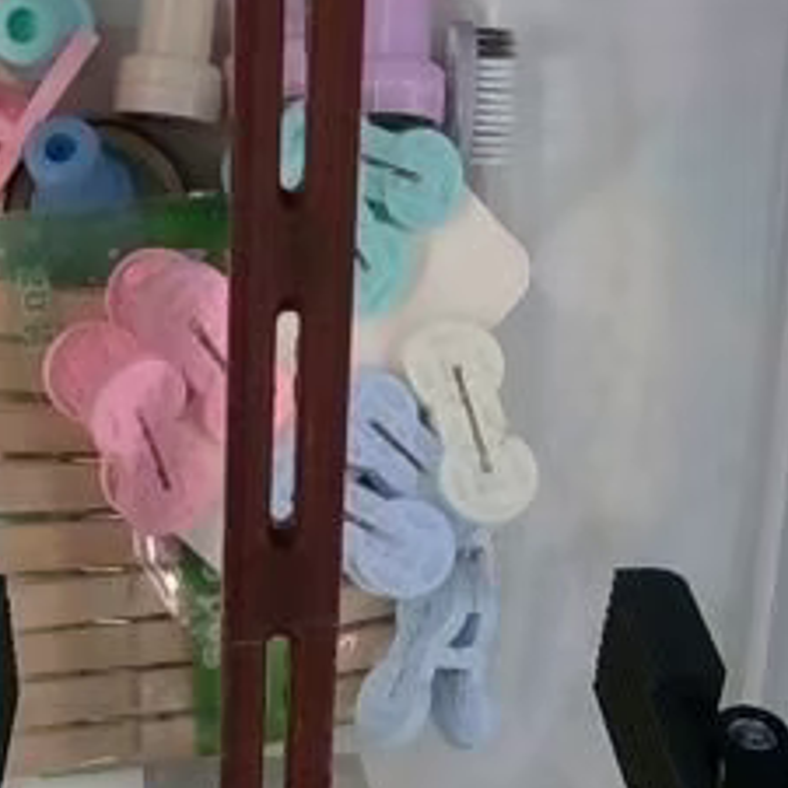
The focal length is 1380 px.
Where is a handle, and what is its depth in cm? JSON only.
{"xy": [288, 264], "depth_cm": 19.5}
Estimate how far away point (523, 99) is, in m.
0.357
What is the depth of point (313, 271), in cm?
19.6
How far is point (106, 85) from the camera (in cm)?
33.7
